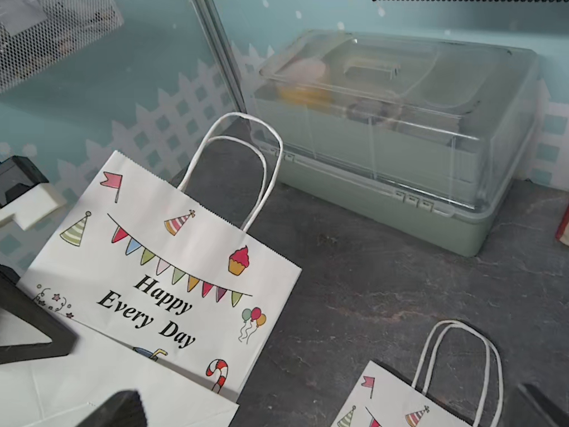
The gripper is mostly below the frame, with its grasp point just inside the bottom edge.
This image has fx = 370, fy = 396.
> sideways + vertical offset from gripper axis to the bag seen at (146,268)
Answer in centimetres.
left by 15.4 centimetres, down by 10.0 centimetres
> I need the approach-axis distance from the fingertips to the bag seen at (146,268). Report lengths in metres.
approx. 0.204 metres
